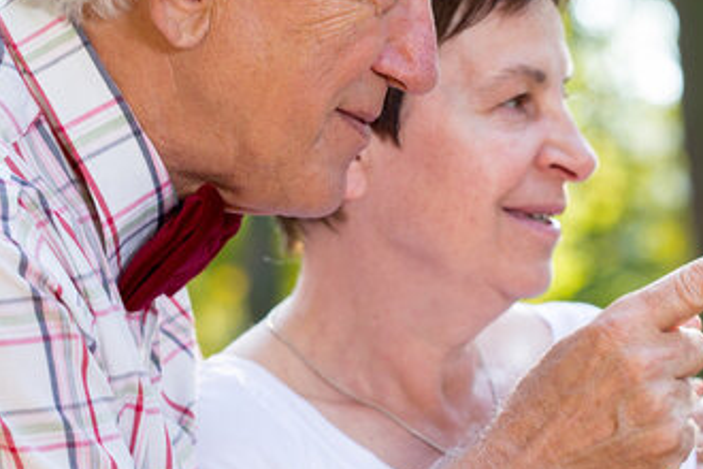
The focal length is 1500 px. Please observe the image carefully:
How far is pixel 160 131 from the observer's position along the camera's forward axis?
75.7 inches

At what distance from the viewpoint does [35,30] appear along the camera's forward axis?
6.15 feet

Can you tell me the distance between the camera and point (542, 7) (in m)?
2.60

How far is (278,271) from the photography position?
42.9ft

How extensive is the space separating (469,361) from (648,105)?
20781mm

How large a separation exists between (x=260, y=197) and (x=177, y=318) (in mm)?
311

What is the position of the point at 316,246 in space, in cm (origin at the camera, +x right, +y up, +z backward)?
(-6, -2, -264)

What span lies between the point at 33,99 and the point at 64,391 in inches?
16.4

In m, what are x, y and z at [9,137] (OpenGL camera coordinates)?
(-0.39, 0.11, -1.75)

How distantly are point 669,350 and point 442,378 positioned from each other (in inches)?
31.0

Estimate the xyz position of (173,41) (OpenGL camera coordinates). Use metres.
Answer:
(-0.22, 0.24, -1.88)

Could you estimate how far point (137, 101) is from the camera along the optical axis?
1.91 metres

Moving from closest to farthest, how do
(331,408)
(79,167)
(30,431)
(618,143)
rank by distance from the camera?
(30,431) < (79,167) < (331,408) < (618,143)

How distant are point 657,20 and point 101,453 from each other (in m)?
17.7

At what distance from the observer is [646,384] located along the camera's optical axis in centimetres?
189

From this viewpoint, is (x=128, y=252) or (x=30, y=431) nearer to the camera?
(x=30, y=431)

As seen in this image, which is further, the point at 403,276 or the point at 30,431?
the point at 403,276

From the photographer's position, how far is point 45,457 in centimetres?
154

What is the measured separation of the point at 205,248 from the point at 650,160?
21857mm

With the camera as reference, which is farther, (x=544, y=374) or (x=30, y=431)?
(x=544, y=374)

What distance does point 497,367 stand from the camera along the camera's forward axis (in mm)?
2787

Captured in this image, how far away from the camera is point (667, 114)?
73.7 feet

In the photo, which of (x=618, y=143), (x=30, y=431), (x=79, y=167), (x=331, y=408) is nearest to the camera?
(x=30, y=431)
